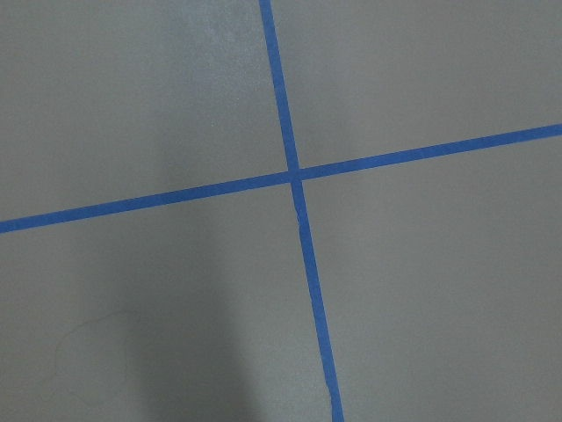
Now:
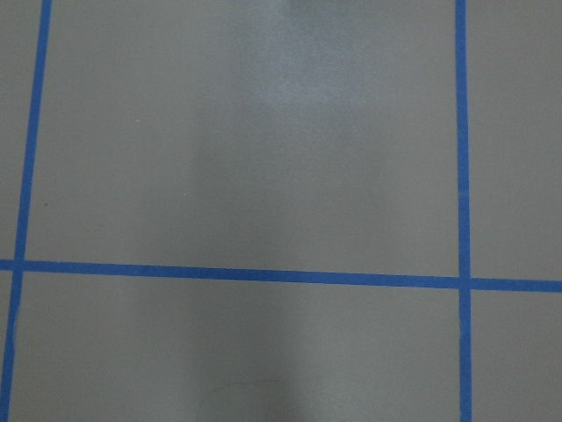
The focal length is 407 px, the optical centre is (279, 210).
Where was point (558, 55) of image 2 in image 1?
out of view
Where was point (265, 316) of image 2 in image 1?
[105, 249]
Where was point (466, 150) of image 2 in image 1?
[274, 45]
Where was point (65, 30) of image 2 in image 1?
out of view
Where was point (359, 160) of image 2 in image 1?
[170, 75]
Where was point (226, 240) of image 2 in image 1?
[50, 183]
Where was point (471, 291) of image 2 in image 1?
[303, 182]
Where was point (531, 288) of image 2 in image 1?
[360, 167]
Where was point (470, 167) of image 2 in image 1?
[281, 61]
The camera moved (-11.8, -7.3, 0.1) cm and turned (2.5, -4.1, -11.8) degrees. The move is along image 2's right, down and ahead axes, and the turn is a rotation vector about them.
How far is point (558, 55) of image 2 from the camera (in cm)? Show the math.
Same point in image 1: out of view, so can't triangulate
Depth by eye ≈ 37.4 cm
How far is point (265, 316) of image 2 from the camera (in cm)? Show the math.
Same point in image 1: (105, 249)
Lens distortion: small
Without the rotation = (105, 249) rotated by (-2.5, 4.1, 11.8) degrees = (132, 233)
Parallax in x = 132 − 265 = -133 px
Pixels from centre = 132 − 279 = -147 px
Depth = (focal length × move right − pixels from centre × move ahead) / parallax = (407 × (-11.8) − (-147) × 0.1) / (-133) = (-4802.6 − (-14.7)) / (-133) = -4787.9 / (-133) = 36.0 cm
